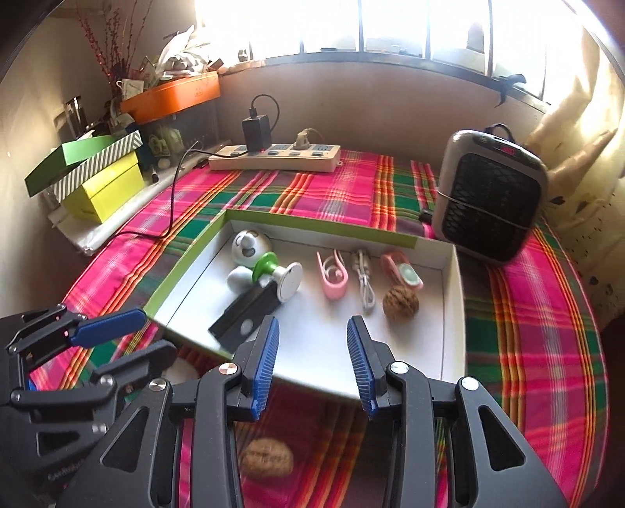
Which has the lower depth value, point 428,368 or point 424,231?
point 428,368

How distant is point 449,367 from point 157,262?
approx. 0.316 metres

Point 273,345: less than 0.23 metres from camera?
yes

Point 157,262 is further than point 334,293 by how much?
approx. 0.057 metres

